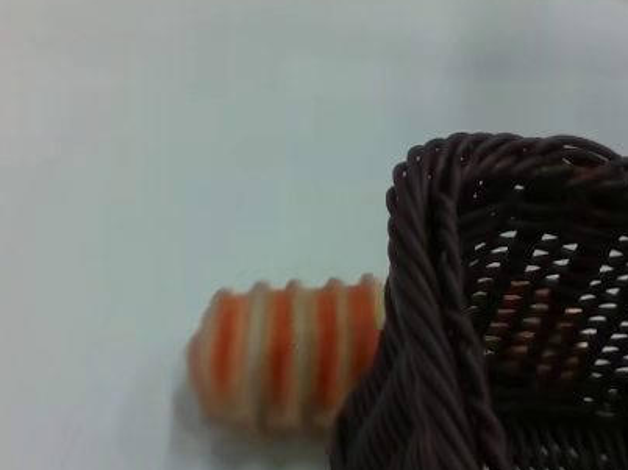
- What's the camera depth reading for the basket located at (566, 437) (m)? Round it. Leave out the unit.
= 0.37
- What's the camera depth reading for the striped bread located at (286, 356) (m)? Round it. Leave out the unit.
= 0.36
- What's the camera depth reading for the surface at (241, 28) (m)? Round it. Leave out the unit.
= 0.53
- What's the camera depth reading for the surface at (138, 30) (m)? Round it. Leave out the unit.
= 0.53
